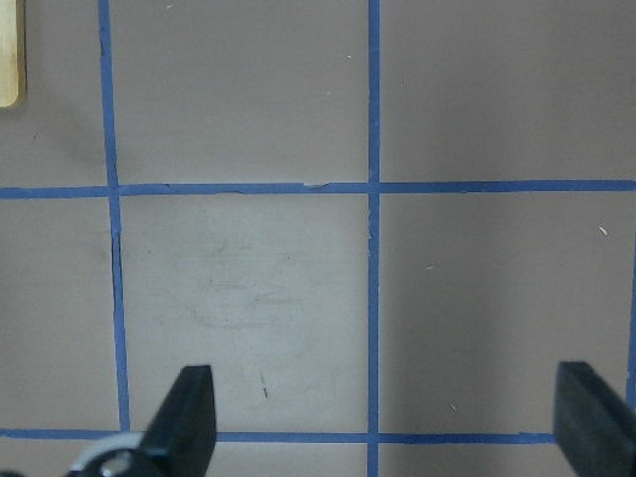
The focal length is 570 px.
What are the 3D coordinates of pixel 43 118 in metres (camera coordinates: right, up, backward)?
(-0.250, 0.109, -0.528)

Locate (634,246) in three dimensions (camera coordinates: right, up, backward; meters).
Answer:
(0.285, -0.007, -0.500)

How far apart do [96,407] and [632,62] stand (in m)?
0.585

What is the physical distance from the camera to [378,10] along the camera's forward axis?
1.616 feet

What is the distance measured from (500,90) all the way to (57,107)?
15.65 inches

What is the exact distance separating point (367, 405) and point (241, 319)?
145mm

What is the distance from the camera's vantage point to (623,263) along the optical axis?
502 mm

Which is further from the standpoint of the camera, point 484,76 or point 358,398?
point 358,398

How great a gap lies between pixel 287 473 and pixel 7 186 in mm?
377

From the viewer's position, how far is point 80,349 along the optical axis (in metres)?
0.552

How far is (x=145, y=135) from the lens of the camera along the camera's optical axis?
1.714 feet

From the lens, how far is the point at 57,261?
0.543m

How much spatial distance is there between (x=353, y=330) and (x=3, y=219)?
13.49 inches

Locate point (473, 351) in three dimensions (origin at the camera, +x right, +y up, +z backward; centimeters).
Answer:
(14.5, -10.5, -52.3)

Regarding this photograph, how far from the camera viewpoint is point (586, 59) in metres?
0.484

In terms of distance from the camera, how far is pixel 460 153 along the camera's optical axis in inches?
19.77

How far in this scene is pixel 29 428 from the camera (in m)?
0.567

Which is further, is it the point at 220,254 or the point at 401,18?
the point at 220,254

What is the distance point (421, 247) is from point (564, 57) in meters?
0.207

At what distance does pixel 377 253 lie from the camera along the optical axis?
51.9cm

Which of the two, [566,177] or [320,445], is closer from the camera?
[566,177]
